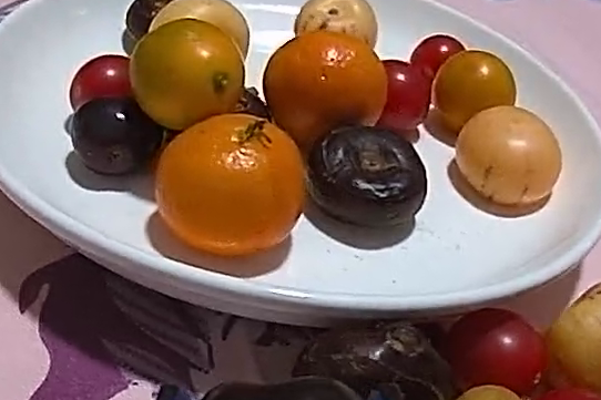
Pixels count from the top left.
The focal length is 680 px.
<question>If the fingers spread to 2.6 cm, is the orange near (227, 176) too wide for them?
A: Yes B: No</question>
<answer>A</answer>
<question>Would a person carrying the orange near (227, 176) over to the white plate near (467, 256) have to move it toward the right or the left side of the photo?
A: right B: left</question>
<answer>A</answer>
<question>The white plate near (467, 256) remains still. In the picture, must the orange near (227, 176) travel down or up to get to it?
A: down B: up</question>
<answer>A</answer>
